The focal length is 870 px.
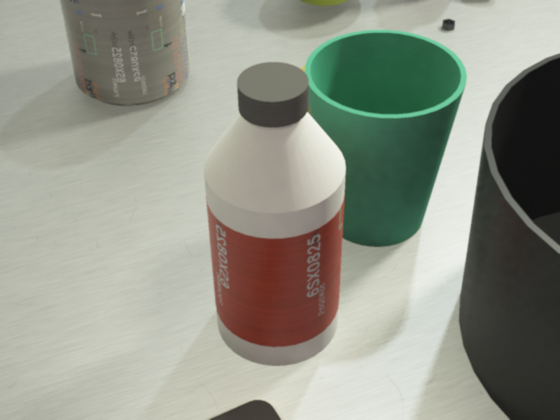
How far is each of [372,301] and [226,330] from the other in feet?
0.273

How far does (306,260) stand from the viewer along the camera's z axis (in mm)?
392

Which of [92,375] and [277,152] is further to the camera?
[92,375]

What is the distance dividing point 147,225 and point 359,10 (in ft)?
0.962

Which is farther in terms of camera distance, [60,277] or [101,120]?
[101,120]

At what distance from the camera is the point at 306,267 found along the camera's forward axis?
15.56 inches

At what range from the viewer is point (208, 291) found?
47.7cm

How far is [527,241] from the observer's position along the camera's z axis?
0.348m

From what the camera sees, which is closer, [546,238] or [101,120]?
[546,238]

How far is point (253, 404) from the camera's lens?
1.348 feet

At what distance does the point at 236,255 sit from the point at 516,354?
5.20 inches

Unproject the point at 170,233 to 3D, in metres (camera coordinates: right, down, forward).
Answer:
(-0.064, 0.014, 0.512)

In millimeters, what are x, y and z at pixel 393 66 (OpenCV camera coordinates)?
(65, -82, 496)

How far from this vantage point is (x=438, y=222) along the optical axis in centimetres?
51.6

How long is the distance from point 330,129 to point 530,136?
0.351ft

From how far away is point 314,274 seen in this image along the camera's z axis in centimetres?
40.2

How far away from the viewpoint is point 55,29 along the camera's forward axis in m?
0.689

